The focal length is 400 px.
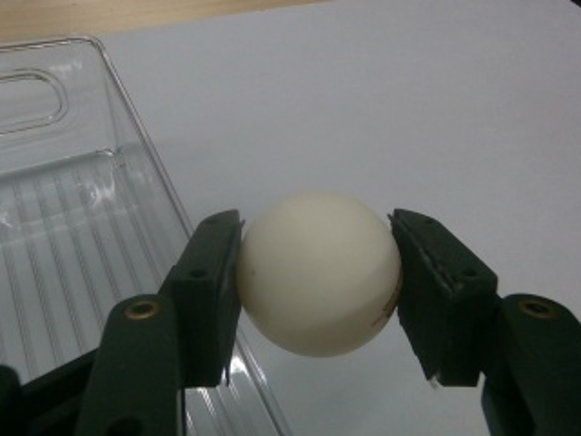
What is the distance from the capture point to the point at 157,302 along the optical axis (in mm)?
73

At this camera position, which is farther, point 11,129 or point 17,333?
point 11,129

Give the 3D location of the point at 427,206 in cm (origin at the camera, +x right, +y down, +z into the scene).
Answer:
(8.9, -0.8, 25.9)

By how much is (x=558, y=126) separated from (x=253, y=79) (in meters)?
0.26

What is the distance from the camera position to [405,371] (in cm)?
19.6

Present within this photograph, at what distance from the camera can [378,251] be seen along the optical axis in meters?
0.07

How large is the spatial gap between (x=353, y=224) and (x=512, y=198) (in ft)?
0.82

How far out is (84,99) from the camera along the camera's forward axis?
19.8 centimetres

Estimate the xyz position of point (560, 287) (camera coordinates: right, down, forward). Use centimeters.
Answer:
(16.5, 4.3, 24.5)

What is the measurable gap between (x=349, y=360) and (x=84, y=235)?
5.86 inches

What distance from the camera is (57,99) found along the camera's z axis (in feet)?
0.64

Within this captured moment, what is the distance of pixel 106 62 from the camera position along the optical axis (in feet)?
0.57

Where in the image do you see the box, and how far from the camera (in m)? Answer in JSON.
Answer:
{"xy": [29, 226], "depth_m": 0.197}

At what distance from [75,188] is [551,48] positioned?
1.533 feet

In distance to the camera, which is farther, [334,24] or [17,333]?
[334,24]

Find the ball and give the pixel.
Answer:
(316, 273)

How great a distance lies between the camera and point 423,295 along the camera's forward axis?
0.07m

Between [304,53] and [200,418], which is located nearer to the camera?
[200,418]

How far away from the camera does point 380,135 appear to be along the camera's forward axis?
289 mm
